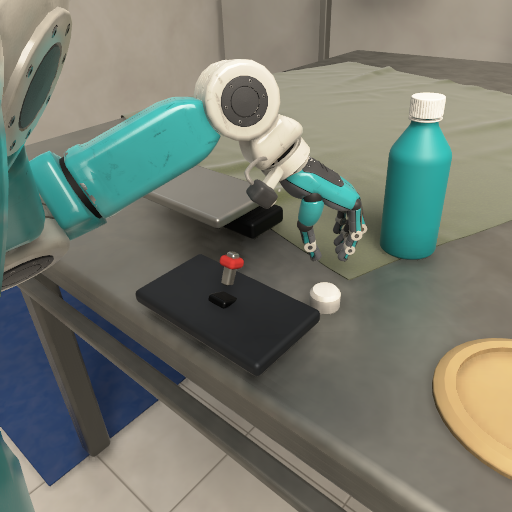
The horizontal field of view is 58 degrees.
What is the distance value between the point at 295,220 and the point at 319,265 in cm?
10.6

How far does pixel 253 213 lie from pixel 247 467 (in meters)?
0.29

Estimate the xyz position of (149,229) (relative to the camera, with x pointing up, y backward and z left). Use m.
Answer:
(0.034, -0.591, 0.138)

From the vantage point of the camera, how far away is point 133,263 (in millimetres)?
525

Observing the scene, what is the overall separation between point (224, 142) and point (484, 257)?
0.52 metres

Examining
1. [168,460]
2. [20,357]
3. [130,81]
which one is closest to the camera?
[168,460]

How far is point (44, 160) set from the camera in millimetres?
323

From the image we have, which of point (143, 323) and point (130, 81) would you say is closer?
point (143, 323)

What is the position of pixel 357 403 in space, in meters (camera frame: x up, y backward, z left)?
(-0.113, -0.349, -0.078)

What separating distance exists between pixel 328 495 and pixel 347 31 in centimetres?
216.0

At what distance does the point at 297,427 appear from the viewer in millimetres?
339

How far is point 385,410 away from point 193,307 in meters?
0.18

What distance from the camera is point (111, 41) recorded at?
2503 millimetres

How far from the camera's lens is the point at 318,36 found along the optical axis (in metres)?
2.47

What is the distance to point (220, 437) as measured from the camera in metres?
0.38

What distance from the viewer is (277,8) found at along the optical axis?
2.56 metres

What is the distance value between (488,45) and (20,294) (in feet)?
7.21

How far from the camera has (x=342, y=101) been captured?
107.5 cm

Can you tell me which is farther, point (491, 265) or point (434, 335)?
point (491, 265)

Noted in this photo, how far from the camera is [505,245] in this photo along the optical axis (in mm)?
529

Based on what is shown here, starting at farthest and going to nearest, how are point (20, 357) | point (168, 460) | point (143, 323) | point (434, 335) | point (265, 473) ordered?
1. point (20, 357)
2. point (168, 460)
3. point (143, 323)
4. point (434, 335)
5. point (265, 473)

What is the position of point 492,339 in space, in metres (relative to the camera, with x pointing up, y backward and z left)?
(-0.072, -0.393, -0.203)

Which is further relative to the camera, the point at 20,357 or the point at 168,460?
the point at 20,357
